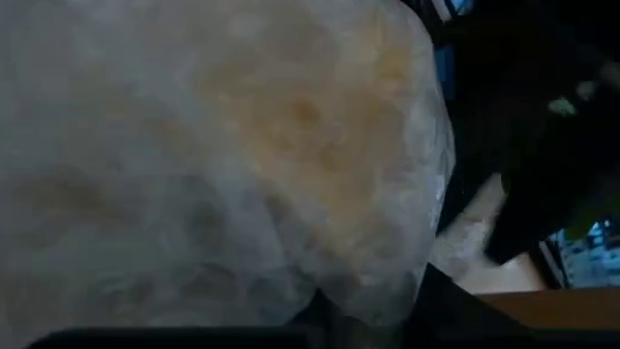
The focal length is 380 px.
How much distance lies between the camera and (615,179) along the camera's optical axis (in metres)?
0.14

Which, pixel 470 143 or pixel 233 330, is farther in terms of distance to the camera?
pixel 470 143

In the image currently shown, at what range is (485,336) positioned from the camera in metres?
0.04

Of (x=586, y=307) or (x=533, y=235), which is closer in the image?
(x=533, y=235)

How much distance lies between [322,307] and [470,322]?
0.02 meters

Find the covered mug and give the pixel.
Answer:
(288, 108)

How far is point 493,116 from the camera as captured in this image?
13.7 centimetres

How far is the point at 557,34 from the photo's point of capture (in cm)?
11.9

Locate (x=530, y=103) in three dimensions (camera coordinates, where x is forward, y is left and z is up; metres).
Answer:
(0.136, -0.079, 0.025)

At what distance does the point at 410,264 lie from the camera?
7.8 centimetres

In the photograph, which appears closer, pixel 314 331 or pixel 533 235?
pixel 314 331

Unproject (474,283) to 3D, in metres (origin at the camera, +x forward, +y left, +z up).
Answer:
(0.370, -0.162, -0.107)

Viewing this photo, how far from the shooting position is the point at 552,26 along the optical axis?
11.7 centimetres

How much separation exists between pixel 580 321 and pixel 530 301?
0.04 m

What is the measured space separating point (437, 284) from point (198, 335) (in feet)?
0.17

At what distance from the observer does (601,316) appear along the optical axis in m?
0.26

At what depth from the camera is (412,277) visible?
0.07 meters

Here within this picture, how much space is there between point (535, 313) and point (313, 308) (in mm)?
290
